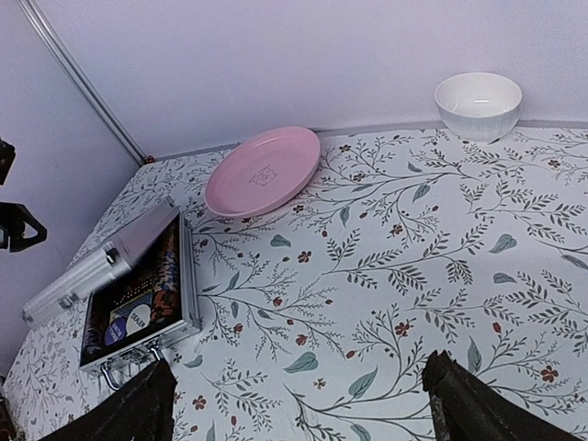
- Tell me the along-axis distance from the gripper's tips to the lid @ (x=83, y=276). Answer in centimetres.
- Approximately 18.1 cm.
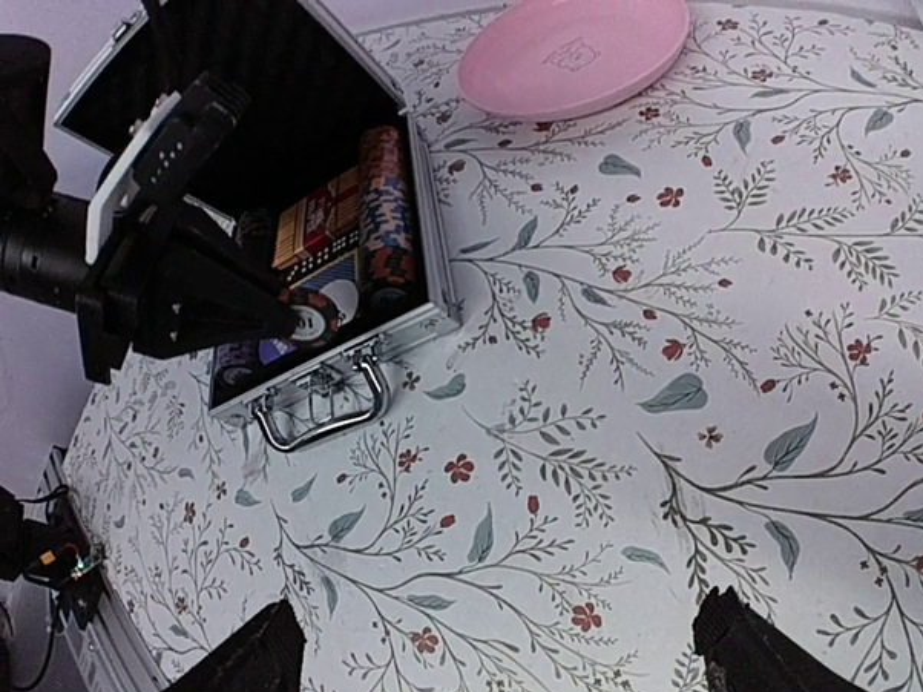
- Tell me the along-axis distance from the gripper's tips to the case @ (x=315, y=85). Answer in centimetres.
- Approximately 33.2 cm.
